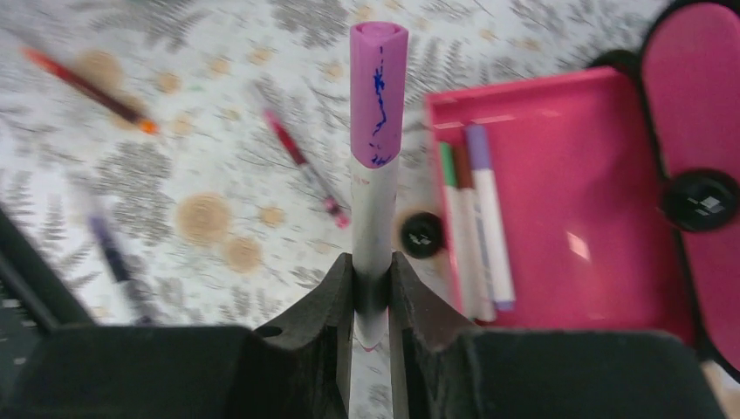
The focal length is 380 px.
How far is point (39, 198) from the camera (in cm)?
28.9
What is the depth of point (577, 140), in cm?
25.5
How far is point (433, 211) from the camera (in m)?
0.317
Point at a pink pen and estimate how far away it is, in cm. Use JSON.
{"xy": [319, 185], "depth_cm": 30.7}
